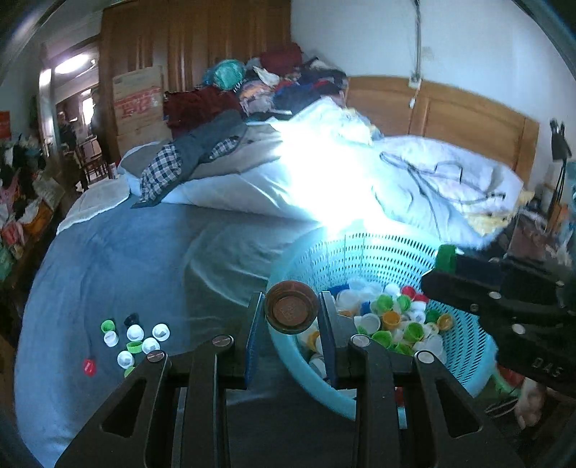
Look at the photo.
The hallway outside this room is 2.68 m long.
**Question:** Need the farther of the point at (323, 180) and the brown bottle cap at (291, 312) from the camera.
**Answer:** the point at (323, 180)

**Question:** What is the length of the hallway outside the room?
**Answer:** The hallway is 2.68 m long.

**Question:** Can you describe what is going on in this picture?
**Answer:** A black gripper is held over a bed with a blue sheet, where a turquoise basket holds many colourful bottle caps. More caps lie loose on the sheet to the left. Bedding and a heap of clothes are piled toward the back of the room.

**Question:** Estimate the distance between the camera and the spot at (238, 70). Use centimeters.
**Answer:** about 135.9 cm

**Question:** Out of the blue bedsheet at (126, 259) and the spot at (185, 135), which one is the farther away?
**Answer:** the spot at (185, 135)

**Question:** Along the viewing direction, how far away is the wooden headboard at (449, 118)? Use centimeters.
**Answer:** about 84.5 cm

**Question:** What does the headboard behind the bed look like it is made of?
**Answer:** The headboard looks like it is made of wood.

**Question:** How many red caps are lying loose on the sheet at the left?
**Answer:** Just one.

